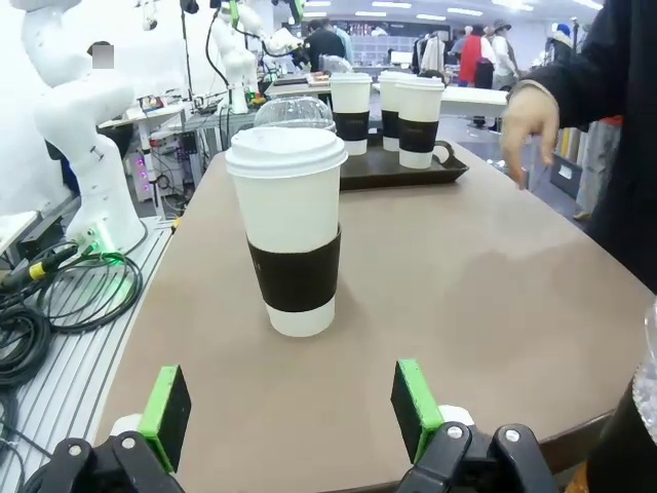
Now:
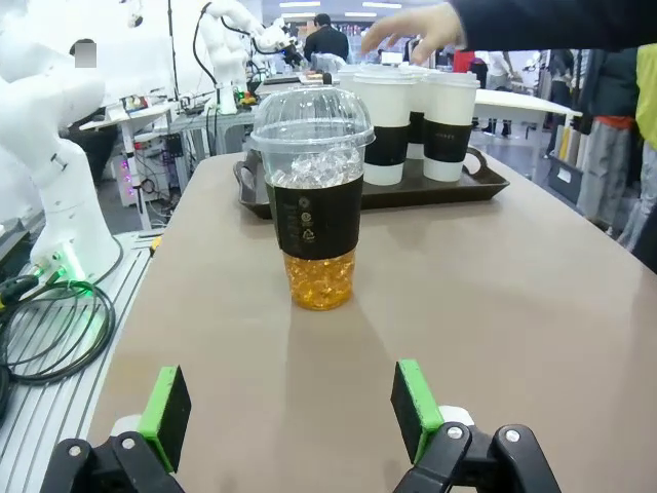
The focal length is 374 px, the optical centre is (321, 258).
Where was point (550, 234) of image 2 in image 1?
[501, 209]
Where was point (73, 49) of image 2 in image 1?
[90, 50]
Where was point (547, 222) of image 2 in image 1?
[501, 200]
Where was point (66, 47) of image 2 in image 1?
[83, 49]
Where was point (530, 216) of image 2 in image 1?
[488, 196]
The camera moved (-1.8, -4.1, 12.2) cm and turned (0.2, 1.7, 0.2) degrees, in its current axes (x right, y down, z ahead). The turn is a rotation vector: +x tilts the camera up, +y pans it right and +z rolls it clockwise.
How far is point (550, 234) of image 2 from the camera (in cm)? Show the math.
Match in image 1: (501, 209)
Lens distortion: too large to triangulate
Depth by eye ≈ 36.1 cm
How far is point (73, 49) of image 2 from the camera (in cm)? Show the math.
Match in image 1: (90, 50)
Lens distortion: too large to triangulate
Depth by eye ≈ 208.6 cm
